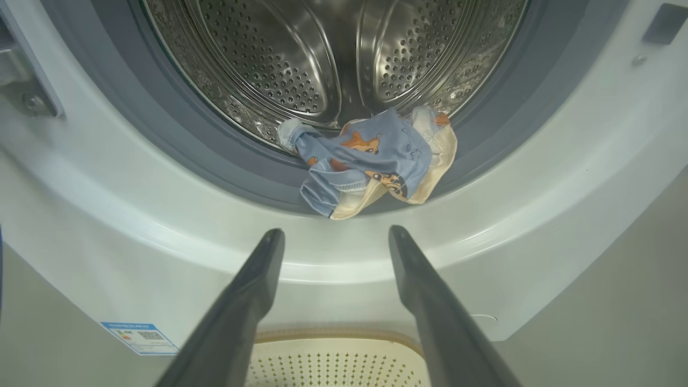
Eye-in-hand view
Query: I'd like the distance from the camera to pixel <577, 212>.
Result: About 22.7cm from the camera.
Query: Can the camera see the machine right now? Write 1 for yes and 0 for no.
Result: 1
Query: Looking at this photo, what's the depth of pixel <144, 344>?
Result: I'd say 34.0cm.
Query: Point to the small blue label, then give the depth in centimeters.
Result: <140, 337>, 32.7cm
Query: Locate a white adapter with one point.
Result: I can't see the white adapter here.
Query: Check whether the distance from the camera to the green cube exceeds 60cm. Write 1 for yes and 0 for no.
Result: The camera can't see the green cube from here.
